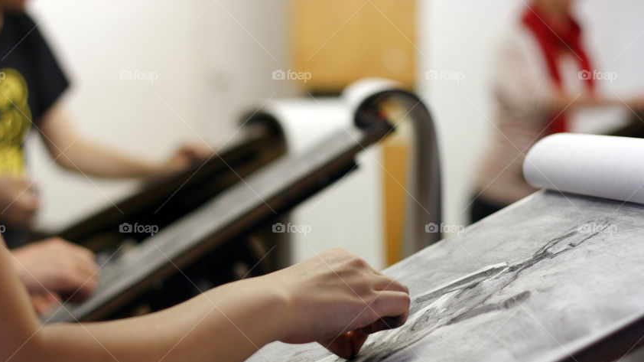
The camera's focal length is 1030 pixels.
Query: depth of the black t-shirt
Result: Approximately 2.70 metres.
